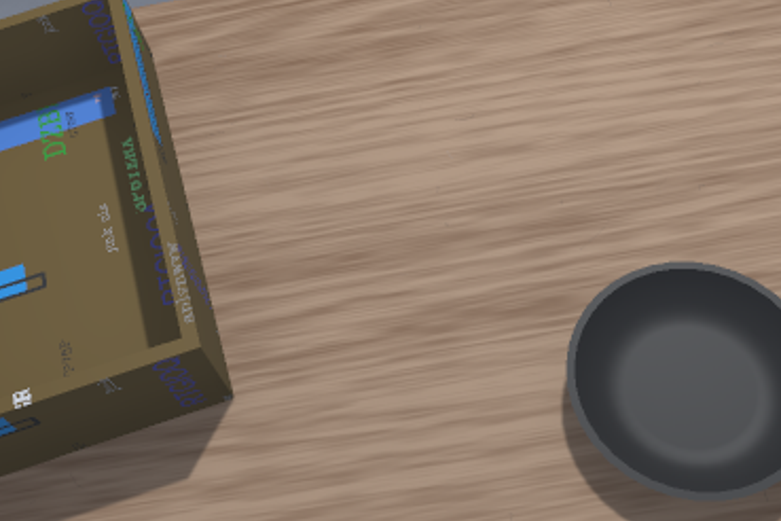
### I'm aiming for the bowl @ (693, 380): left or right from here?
right

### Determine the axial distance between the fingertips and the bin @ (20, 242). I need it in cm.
36.3 centimeters

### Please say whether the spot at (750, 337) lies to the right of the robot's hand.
yes

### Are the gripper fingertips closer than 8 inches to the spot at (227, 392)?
no

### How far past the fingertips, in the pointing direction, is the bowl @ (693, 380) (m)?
0.278 meters

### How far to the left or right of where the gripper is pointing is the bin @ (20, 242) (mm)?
left 147 millimeters

